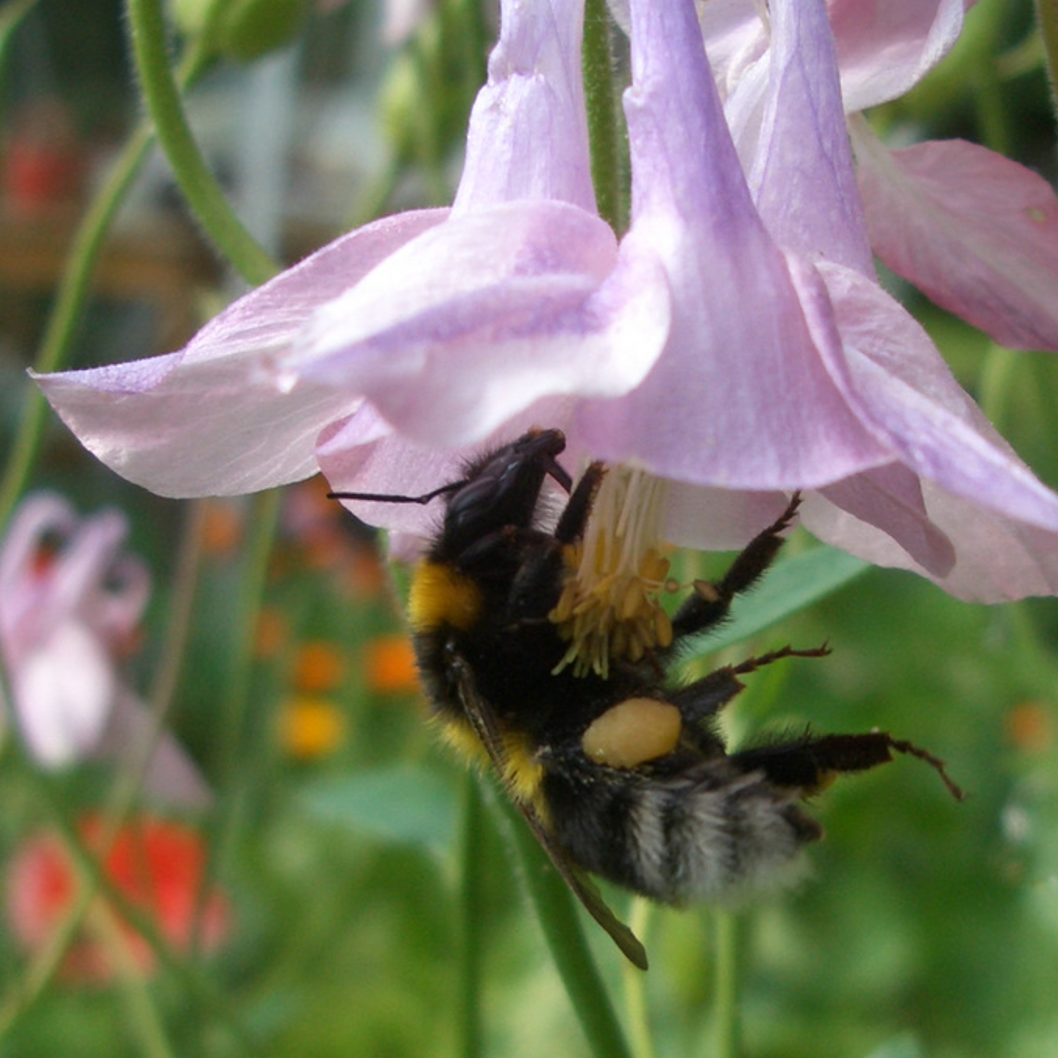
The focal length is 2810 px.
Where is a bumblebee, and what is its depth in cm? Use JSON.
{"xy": [610, 704], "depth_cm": 12.9}
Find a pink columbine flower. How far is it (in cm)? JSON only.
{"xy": [619, 321], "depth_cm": 10.0}
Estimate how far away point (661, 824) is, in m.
0.125
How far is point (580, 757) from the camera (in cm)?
12.8
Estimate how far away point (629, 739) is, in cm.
12.5
